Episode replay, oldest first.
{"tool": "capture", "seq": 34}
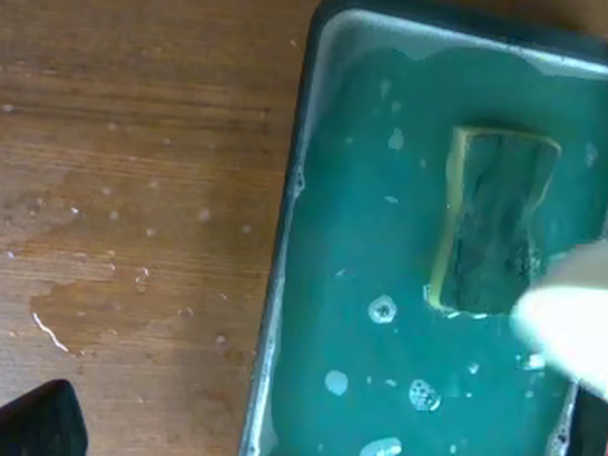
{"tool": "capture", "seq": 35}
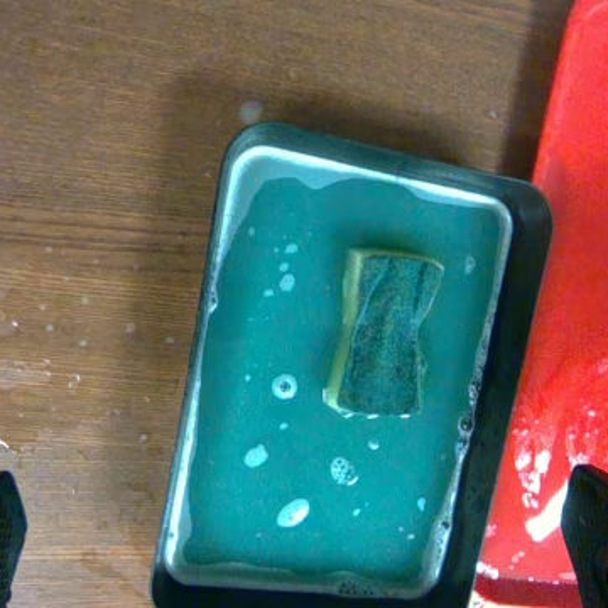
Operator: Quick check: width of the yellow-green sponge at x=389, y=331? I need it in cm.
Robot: 4.6cm
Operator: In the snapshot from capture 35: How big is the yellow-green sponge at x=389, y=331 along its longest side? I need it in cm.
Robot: 9.4cm
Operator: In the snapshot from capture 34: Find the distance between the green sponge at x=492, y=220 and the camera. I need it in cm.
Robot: 31.6cm
